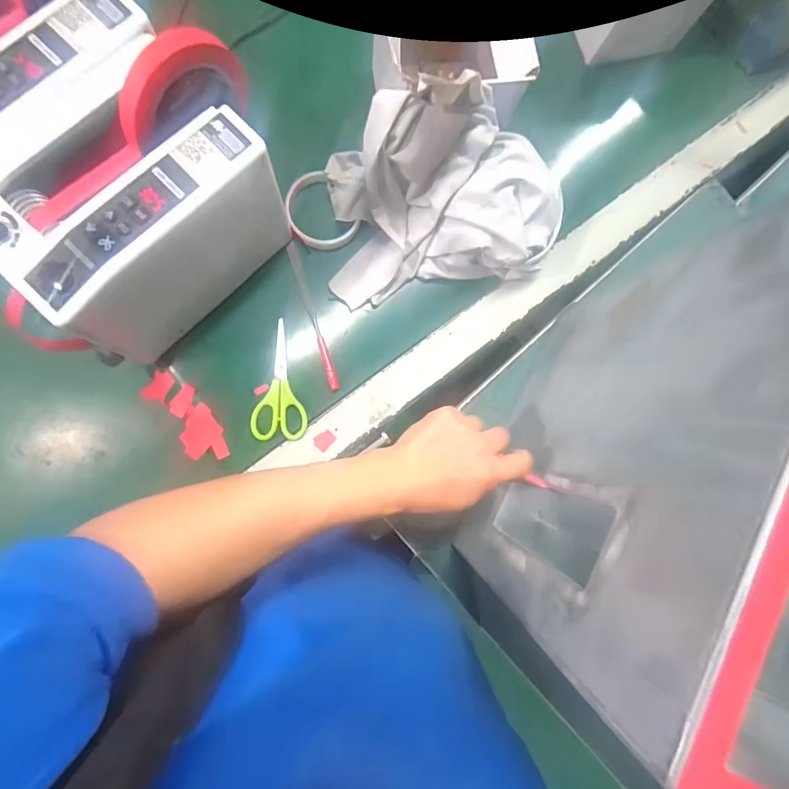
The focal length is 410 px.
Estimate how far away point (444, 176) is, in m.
0.361
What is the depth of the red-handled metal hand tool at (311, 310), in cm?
45.5
